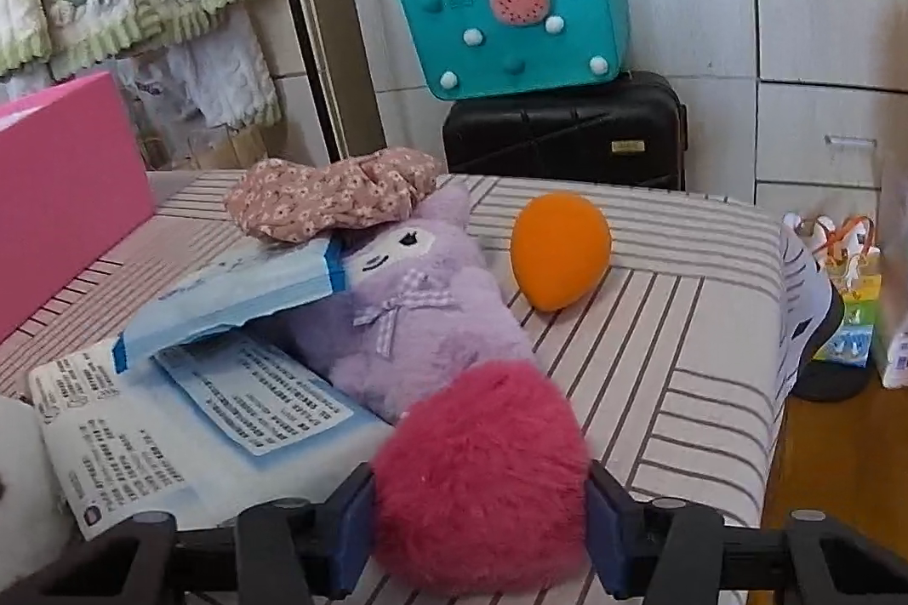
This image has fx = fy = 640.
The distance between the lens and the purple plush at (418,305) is 19.9 centimeters.
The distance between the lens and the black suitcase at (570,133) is 85.1 centimeters.
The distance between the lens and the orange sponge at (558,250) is 23.1 centimeters.
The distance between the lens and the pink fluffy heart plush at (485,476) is 13.2 centimeters.
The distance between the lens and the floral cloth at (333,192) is 23.8 centimeters.
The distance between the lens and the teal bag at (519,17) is 79.3 centimeters.
